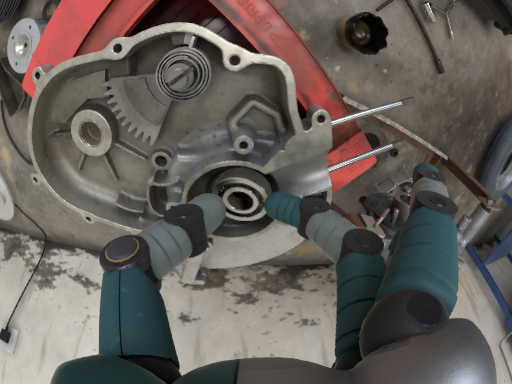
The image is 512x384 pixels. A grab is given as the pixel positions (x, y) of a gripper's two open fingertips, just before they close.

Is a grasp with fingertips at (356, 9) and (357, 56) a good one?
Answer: Yes

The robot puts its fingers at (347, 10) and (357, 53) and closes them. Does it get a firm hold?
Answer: Yes

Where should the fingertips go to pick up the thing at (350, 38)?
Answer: [[349, 10], [352, 54]]

